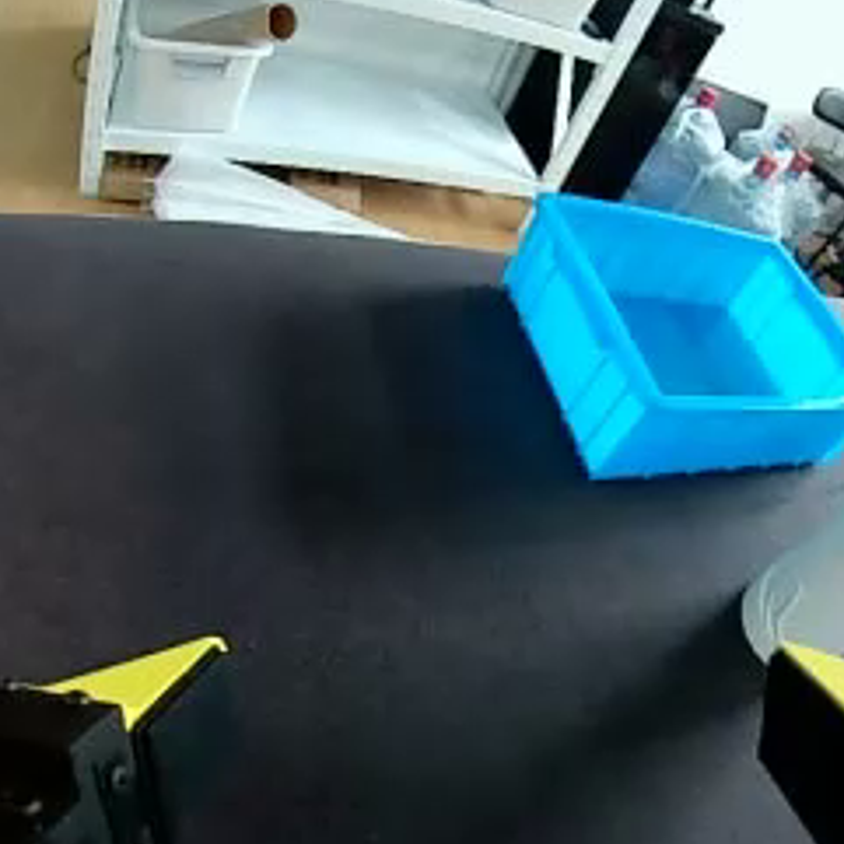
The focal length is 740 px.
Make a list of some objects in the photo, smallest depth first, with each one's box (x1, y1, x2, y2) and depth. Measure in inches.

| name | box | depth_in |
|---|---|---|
| cardboard tube | [161, 4, 298, 46] | 49.5 |
| white storage bin | [112, 25, 273, 133] | 51.1 |
| white metal shelf | [105, 49, 539, 200] | 63.2 |
| white bottle | [623, 88, 725, 210] | 76.8 |

